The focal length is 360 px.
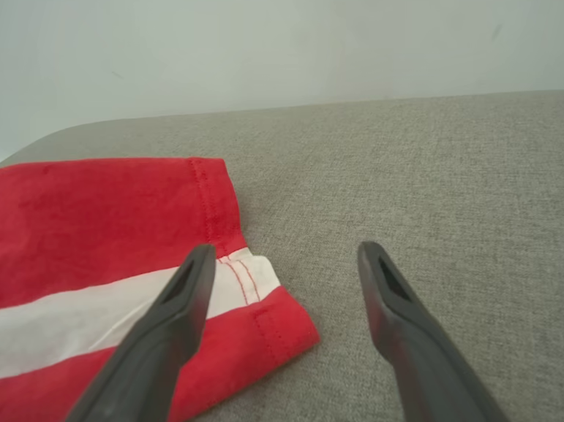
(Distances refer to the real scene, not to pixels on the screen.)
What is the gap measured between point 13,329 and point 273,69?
1.349ft

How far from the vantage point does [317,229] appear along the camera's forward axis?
0.174m

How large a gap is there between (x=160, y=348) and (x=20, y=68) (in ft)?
2.576

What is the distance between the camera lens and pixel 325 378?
0.121 meters

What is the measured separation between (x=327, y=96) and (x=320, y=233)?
0.332 meters

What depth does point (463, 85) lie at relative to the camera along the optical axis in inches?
15.27

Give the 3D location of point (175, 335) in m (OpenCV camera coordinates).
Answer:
(-0.023, 0.027, 0.080)

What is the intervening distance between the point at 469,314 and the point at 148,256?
135 millimetres

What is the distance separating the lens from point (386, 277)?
90 mm

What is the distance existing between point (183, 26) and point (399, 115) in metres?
0.355

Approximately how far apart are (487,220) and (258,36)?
386mm

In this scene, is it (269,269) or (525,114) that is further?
(525,114)

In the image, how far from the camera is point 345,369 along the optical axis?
121mm

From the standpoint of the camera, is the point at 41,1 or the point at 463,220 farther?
the point at 41,1

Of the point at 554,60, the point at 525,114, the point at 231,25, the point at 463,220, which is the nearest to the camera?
the point at 463,220

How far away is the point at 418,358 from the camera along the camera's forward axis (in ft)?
0.223

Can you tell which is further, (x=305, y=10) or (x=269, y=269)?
(x=305, y=10)

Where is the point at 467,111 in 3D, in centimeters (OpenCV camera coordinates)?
(12.6, -6.7, 23.8)

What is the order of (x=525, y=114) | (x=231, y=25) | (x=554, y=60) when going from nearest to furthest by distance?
(x=525, y=114) → (x=554, y=60) → (x=231, y=25)

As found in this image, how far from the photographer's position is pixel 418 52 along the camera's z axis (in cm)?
38.5

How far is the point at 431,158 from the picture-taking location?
0.197m

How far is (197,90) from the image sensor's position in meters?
0.536

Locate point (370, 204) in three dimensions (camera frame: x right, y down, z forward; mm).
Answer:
(44, -3, 178)
